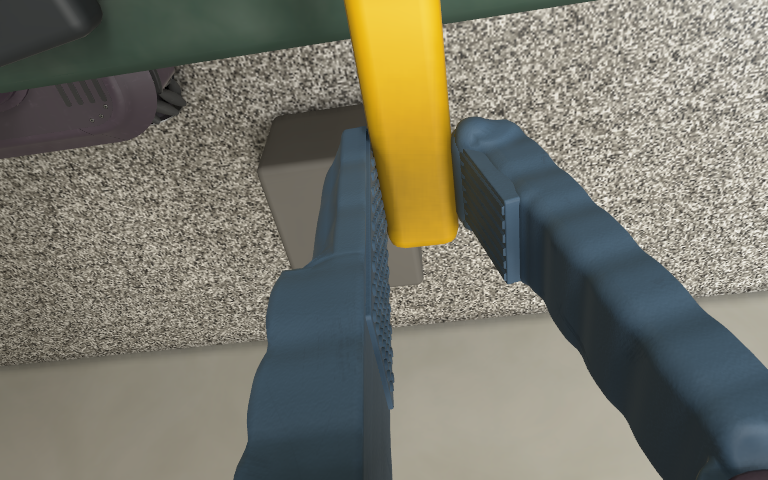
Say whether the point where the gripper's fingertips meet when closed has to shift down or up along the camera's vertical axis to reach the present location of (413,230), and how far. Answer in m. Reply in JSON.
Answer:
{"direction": "down", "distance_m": 0.022}

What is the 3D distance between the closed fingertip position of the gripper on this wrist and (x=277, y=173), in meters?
0.878

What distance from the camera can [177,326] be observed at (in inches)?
65.61

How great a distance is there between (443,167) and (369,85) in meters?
0.036

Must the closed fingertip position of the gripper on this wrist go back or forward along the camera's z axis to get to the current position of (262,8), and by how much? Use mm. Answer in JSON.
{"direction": "forward", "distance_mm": 149}

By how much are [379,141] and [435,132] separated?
0.018 metres

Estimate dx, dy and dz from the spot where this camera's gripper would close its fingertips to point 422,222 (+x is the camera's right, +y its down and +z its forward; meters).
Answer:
(0.015, 0.019, -0.007)

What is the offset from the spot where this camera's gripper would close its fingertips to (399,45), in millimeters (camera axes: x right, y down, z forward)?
(6, -28, -47)

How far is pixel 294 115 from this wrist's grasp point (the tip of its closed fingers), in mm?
1038

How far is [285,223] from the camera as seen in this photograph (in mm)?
1129

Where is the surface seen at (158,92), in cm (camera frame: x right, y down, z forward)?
(-41.3, -27.0, 103.3)

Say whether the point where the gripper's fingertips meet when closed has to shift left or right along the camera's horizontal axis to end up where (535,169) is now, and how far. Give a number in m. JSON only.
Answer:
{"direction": "right", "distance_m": 0.044}

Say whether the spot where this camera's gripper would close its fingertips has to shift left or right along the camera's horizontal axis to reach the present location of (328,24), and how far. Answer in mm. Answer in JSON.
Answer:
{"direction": "left", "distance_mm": 34}

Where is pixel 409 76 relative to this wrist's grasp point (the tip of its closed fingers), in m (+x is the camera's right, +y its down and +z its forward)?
(0.009, -0.021, -0.041)

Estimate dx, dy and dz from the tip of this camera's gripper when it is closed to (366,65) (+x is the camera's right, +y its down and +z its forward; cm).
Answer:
(-0.4, -2.4, -4.2)

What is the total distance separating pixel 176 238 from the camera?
1.446 meters

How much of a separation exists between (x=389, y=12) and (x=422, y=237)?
0.079m

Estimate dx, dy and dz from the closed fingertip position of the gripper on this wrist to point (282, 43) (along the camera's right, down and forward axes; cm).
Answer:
(-6.6, -10.4, 17.0)

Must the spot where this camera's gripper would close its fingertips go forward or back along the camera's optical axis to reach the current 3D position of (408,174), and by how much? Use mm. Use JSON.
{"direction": "back", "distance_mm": 20}

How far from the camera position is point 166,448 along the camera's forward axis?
4.824ft
